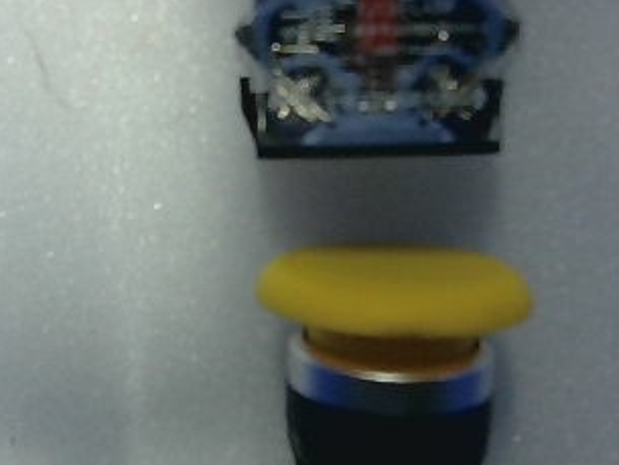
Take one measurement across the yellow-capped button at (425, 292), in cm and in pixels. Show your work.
True size ~ 4.2 cm
Opposite edges: (258, 292), (530, 292)
Size in pixels = 530 - 258 = 272 px
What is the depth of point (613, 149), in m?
0.152
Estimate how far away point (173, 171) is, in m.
0.153
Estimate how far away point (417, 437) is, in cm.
12.7
